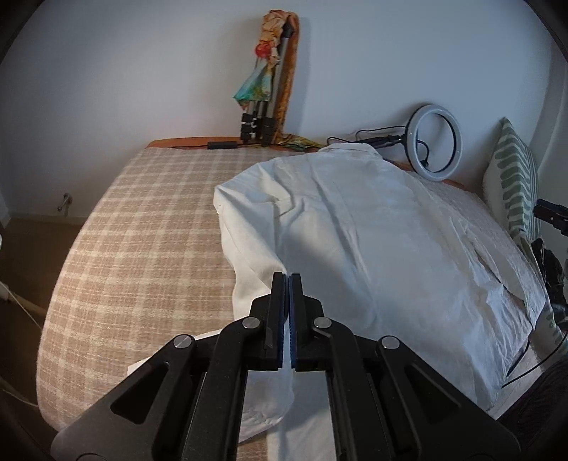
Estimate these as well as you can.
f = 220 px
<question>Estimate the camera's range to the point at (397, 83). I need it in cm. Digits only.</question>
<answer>46.8</answer>
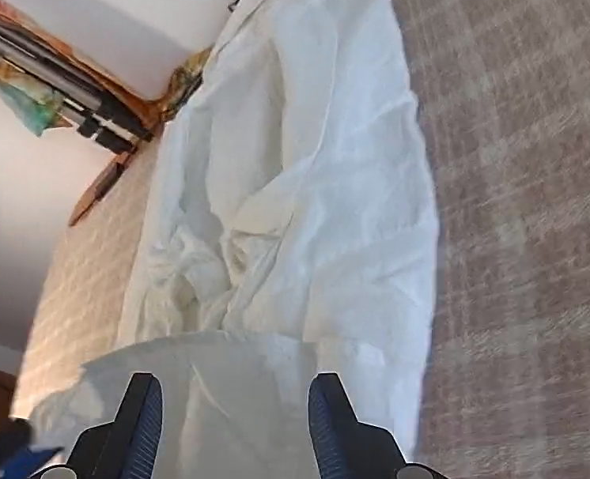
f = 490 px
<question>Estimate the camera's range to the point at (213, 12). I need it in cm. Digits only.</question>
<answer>49.0</answer>
